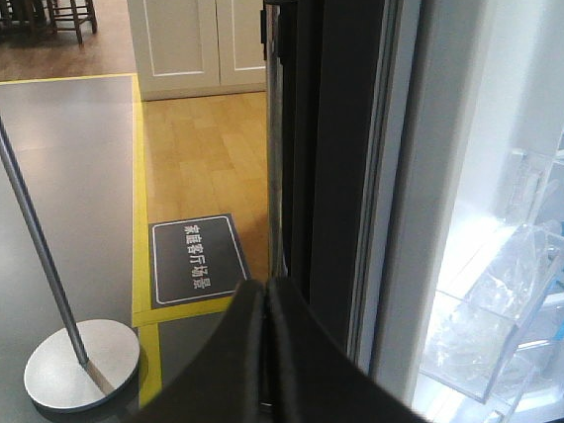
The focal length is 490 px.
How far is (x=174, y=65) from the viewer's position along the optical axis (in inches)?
114.53

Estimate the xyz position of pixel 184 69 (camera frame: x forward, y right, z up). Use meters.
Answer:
(2.942, -0.597, 0.870)

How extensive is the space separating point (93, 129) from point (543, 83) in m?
2.46

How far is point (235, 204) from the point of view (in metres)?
1.95

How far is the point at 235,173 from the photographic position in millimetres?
2170

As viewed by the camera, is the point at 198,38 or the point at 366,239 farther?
the point at 198,38

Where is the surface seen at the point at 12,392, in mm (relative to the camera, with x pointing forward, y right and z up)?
(1212, -663, -446)

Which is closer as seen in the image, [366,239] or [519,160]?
[366,239]

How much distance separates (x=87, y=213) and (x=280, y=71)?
131.4cm

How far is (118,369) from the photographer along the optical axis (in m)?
1.22

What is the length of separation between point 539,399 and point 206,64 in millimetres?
2514

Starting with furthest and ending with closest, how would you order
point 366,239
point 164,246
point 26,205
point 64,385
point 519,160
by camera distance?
point 164,246 → point 64,385 → point 26,205 → point 519,160 → point 366,239

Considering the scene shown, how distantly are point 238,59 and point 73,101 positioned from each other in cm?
105.0

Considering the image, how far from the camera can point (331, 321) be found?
37.7 cm

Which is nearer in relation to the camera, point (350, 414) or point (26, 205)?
point (350, 414)

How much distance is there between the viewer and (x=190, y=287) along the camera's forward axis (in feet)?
5.03

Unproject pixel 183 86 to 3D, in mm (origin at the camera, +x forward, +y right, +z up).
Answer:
(2987, -611, 778)

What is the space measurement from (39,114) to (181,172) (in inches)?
46.39

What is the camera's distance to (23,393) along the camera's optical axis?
3.966 feet

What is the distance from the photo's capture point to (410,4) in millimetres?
251

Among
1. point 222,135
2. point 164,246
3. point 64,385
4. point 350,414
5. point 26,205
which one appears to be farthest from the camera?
point 222,135

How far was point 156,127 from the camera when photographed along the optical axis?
8.533ft

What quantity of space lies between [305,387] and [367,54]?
0.752 feet
